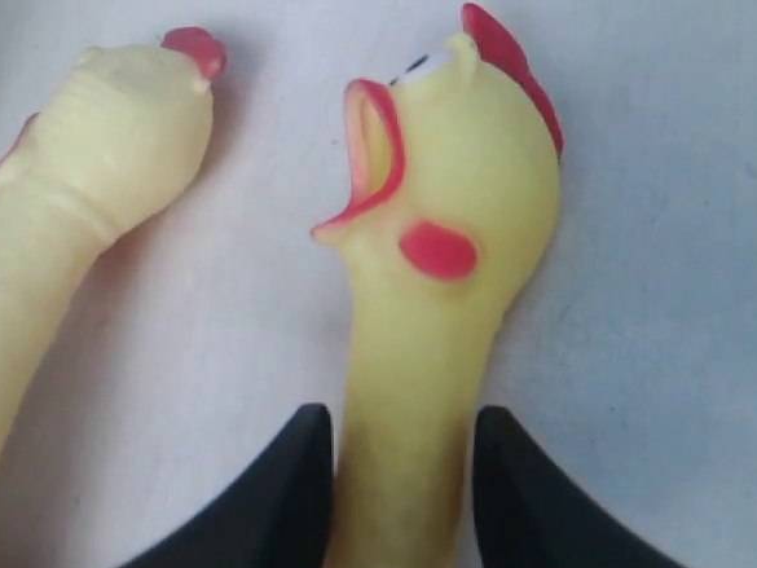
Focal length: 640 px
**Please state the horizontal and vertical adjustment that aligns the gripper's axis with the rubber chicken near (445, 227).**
Approximately 0.007 metres right and 0.041 metres up.

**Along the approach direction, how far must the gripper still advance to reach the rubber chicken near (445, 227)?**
About 0.011 metres along the axis.

